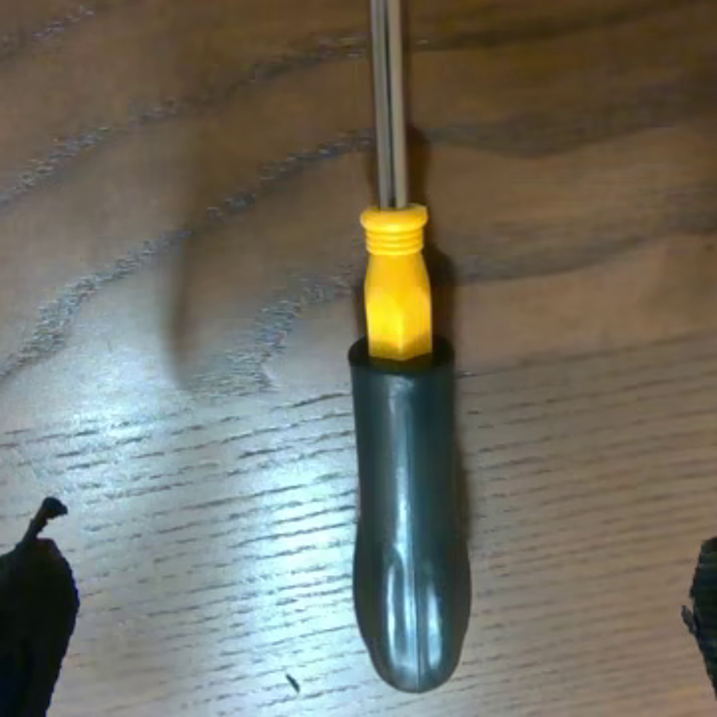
* **forward end effector travel left to the screwdriver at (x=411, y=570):** 2 centimeters.
